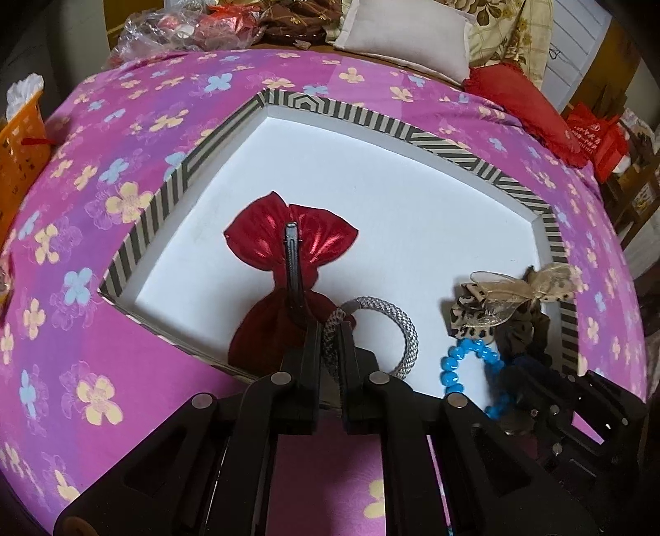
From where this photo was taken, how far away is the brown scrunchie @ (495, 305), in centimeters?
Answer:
Approximately 13.3 centimeters.
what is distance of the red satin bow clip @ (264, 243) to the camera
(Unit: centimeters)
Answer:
Roughly 14.7 centimeters.
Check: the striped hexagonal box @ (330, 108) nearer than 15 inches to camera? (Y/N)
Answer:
Y.
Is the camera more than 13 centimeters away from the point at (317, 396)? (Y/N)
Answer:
N.
